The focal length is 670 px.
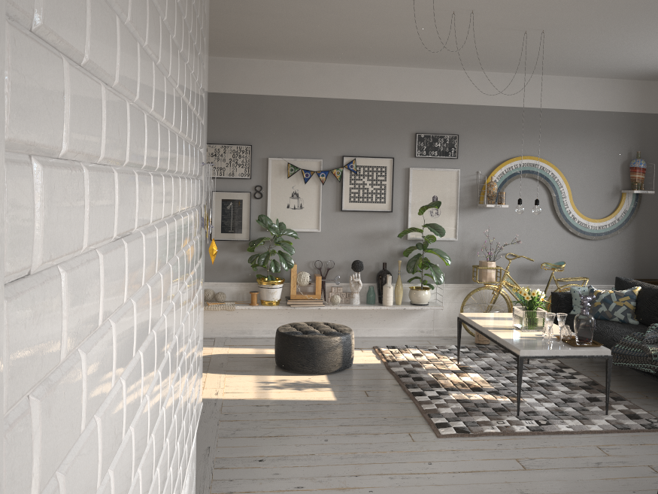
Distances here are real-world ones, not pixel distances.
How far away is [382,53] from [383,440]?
383 cm

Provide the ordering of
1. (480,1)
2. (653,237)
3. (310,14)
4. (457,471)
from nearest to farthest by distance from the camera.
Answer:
(457,471), (480,1), (310,14), (653,237)

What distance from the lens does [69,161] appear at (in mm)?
802

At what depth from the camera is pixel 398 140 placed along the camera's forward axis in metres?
7.32

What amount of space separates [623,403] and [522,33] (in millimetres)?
3124

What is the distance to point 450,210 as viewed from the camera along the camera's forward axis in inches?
293

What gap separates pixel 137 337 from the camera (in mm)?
1294

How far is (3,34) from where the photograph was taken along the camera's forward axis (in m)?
0.56

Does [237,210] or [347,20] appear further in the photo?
[237,210]

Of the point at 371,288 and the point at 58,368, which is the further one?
the point at 371,288

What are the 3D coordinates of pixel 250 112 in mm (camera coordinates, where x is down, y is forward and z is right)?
(-1444, 7102, -846)

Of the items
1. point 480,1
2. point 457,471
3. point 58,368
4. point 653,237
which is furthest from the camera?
point 653,237

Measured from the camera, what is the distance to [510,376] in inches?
233

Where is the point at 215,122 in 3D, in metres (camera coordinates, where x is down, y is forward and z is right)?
(-1.33, 7.07, -1.21)

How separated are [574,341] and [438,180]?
9.13 ft

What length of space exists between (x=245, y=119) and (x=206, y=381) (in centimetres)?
288

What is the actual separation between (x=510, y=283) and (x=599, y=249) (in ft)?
4.04

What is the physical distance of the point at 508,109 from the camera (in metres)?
7.43

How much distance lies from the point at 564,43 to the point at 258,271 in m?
3.84

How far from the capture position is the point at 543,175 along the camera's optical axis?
751 centimetres

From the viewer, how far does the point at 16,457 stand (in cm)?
63

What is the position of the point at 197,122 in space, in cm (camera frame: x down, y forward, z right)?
(-48, 255, -50)

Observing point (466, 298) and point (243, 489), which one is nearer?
point (243, 489)
